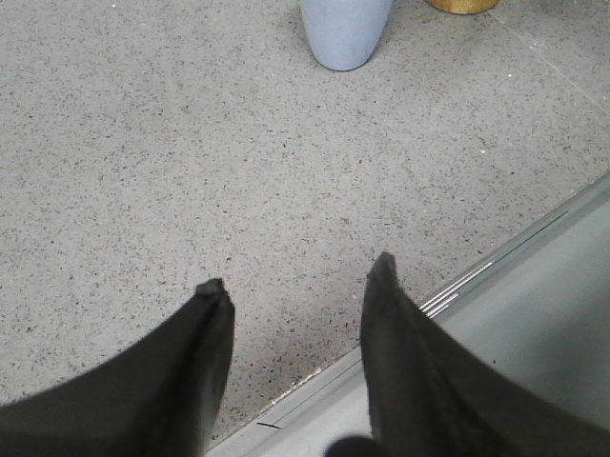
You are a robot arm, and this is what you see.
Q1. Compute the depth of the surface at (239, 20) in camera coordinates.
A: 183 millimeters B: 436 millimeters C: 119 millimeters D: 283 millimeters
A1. B

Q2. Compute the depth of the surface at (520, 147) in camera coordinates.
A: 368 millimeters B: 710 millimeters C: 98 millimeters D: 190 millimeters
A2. A

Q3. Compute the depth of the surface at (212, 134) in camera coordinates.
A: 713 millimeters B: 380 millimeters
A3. B

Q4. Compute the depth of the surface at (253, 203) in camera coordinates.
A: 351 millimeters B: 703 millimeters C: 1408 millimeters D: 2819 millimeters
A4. A

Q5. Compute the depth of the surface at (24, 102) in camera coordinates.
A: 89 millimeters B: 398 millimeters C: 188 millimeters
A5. B

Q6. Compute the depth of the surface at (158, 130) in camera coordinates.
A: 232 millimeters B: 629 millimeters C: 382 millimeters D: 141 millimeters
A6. C

